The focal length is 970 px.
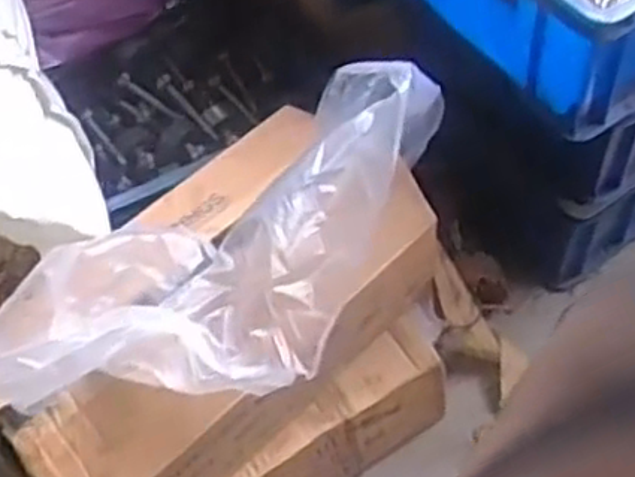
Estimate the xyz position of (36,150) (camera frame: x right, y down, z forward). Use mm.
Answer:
(-234, -74, 820)

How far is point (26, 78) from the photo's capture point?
80.3 centimetres

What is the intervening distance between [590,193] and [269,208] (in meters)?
0.370

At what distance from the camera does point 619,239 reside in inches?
41.99

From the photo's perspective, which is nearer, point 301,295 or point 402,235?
point 301,295

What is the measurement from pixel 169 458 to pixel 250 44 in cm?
54.9

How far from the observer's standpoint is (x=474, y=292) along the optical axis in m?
0.974

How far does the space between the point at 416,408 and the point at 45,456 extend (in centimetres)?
36.4

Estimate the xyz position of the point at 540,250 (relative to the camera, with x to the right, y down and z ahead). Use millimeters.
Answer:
(230, 12, 995)

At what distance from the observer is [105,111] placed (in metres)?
1.112

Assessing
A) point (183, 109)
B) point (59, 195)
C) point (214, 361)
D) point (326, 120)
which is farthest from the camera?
point (183, 109)

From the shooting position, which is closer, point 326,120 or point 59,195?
point 326,120

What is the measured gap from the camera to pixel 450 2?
0.850 m

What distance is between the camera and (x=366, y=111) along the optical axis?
0.723 metres

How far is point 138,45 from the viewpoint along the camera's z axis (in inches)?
44.22

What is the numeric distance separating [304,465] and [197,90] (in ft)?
1.493

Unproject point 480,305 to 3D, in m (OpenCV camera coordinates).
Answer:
(0.165, 0.067, 0.984)

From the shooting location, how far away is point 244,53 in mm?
1122

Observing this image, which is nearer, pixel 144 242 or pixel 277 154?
pixel 144 242

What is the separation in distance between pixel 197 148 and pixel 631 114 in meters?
0.467

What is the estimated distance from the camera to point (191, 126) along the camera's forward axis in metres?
1.085

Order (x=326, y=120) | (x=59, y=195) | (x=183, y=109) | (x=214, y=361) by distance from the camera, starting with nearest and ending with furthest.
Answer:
(x=214, y=361), (x=326, y=120), (x=59, y=195), (x=183, y=109)

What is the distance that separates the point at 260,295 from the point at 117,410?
0.129m
